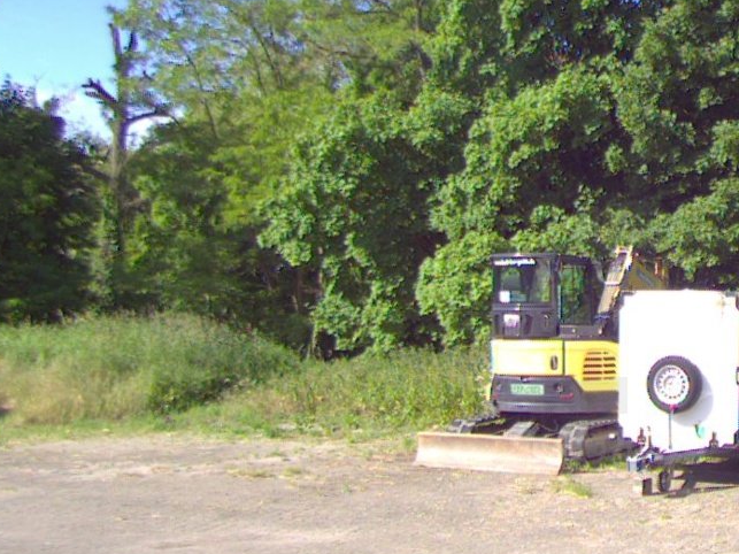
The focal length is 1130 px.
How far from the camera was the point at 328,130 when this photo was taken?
27.4 m

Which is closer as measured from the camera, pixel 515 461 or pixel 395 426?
pixel 515 461

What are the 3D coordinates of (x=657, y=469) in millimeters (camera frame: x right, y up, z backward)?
(2891, -1872, -11152)

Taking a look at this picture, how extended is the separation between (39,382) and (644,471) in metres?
12.1

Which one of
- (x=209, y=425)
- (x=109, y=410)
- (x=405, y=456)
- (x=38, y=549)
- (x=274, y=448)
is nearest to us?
(x=38, y=549)

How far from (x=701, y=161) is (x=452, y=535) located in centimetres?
1567

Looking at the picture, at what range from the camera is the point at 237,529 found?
32.4ft

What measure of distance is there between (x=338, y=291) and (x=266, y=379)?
26.3 ft

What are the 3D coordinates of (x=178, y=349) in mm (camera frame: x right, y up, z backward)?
(-3215, -1260, -21487)

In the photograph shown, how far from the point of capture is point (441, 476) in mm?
12002

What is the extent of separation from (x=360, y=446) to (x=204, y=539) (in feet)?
19.7

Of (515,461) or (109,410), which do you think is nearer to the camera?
(515,461)

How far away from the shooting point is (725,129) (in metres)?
21.4

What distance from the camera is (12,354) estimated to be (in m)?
22.2

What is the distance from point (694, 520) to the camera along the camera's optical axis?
9.10 metres

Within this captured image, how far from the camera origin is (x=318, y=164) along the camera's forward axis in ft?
94.6

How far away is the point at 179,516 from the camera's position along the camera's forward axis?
33.7ft

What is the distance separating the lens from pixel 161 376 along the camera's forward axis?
68.5ft

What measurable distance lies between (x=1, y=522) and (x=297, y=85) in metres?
27.7

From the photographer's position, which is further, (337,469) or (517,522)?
(337,469)

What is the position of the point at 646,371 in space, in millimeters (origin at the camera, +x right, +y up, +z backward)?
(2856, -937, -11503)

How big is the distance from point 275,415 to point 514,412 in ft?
17.5

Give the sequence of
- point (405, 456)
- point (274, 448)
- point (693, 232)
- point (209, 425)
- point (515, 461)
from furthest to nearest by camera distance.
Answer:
1. point (693, 232)
2. point (209, 425)
3. point (274, 448)
4. point (405, 456)
5. point (515, 461)
